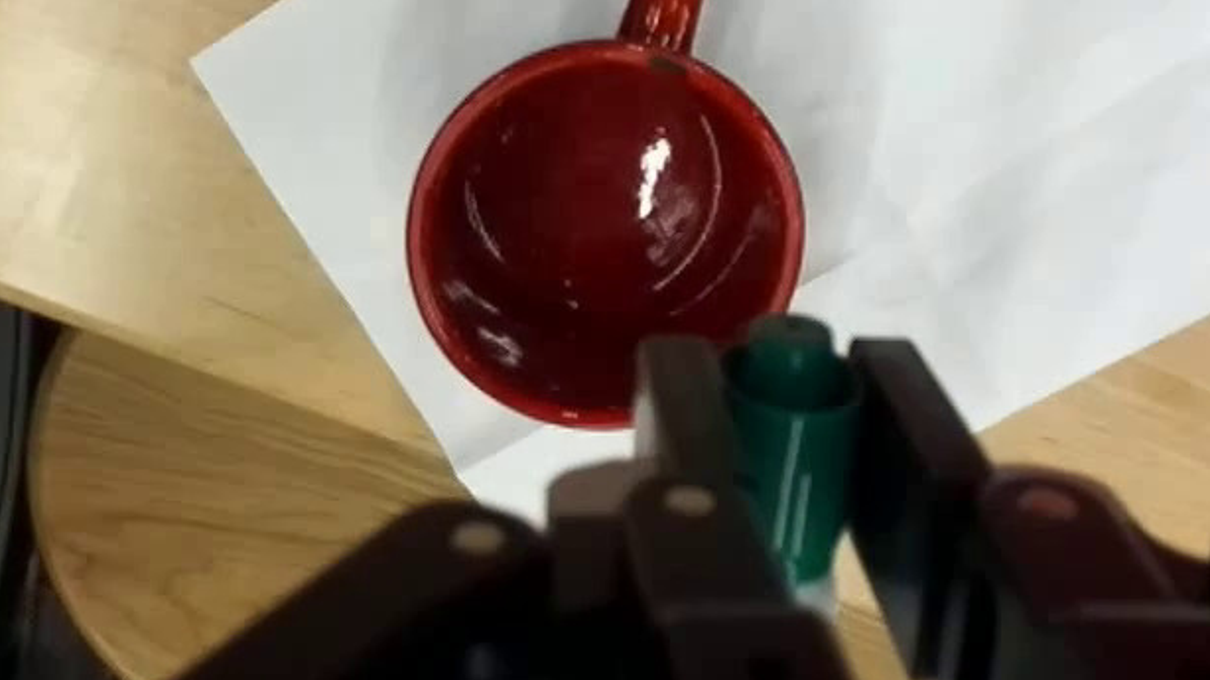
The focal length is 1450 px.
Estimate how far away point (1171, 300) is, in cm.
41.1
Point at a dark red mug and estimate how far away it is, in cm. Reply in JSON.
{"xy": [609, 207], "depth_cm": 38.9}
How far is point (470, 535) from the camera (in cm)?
11.8
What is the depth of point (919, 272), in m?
0.410
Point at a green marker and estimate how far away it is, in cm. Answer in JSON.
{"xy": [795, 462], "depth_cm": 15.6}
